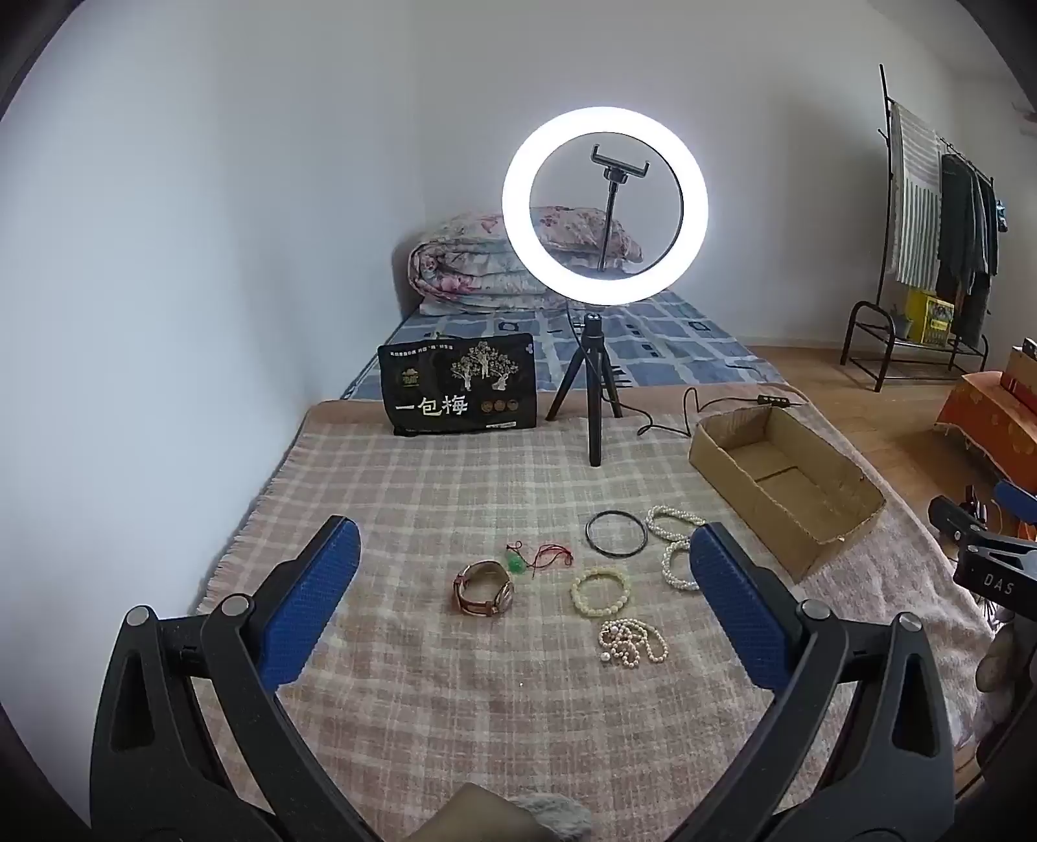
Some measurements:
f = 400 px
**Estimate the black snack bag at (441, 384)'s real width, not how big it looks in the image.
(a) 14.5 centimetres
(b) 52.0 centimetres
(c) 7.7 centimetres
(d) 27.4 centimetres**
(a)

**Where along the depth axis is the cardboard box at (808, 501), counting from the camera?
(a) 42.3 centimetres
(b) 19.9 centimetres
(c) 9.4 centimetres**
(a)

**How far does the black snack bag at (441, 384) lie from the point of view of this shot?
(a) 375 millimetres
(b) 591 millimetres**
(b)

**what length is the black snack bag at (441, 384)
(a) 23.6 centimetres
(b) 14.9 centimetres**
(a)

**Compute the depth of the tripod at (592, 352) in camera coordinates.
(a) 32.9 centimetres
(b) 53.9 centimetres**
(b)

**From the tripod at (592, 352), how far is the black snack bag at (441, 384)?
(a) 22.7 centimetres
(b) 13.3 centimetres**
(a)

